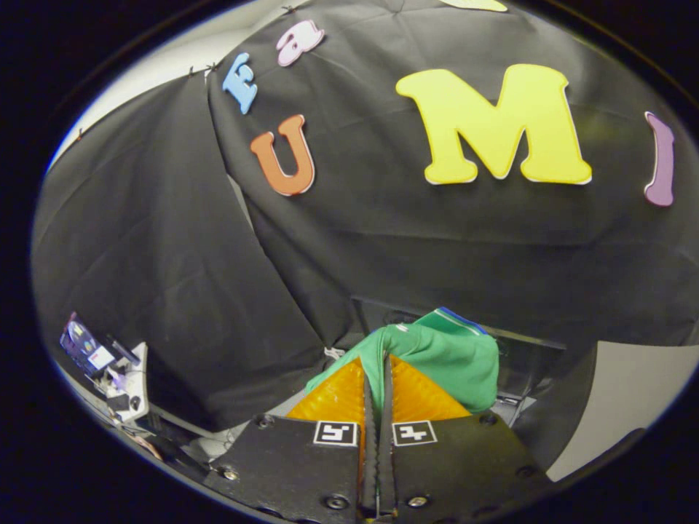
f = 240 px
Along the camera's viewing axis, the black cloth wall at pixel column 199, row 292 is 931 mm out.
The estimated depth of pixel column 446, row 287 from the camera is 661 mm.
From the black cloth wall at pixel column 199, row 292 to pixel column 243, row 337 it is 355 mm.
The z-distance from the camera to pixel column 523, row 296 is 505 mm.
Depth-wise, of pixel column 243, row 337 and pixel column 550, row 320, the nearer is pixel column 550, row 320.
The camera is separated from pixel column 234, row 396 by 1105 mm.
